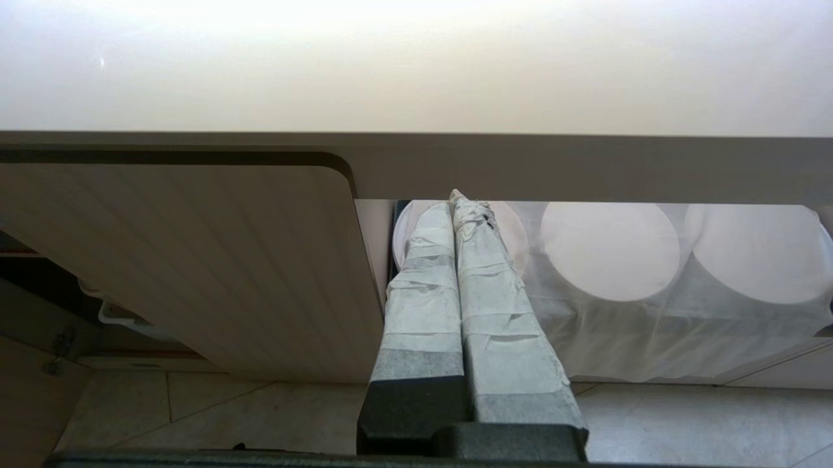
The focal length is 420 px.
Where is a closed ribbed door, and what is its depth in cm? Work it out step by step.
Position in the image: (196, 260)
Edge pixels: (57, 263), (371, 275)
Apparent span = √((371 - 57)² + (275 - 263)²) = 314 px
Actual span ≈ 39.8 cm
Depth = focal length · actual span / apparent span = 420 · 39.8 / 314 = 53.2 cm
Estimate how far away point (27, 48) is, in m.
0.374
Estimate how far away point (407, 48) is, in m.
0.365
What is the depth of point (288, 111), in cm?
32.3
